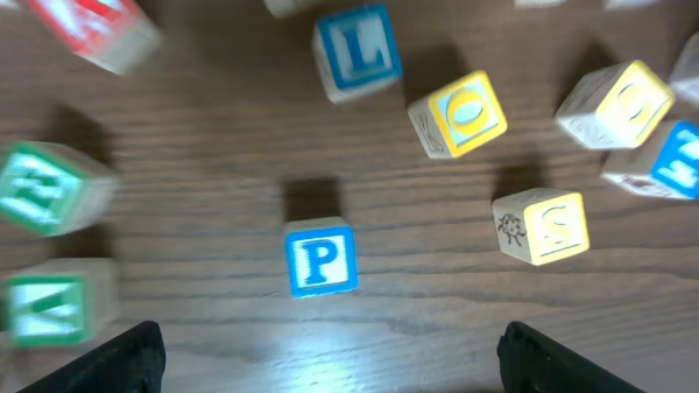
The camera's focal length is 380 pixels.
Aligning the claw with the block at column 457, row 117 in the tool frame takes 5.8 centimetres right and 3.5 centimetres up.
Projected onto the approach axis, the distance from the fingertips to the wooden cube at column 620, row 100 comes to 11.1 centimetres.
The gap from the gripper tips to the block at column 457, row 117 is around 12.0 centimetres.
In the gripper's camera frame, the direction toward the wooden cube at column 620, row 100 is up.
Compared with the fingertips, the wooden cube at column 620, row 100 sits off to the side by 13.8 centimetres right.
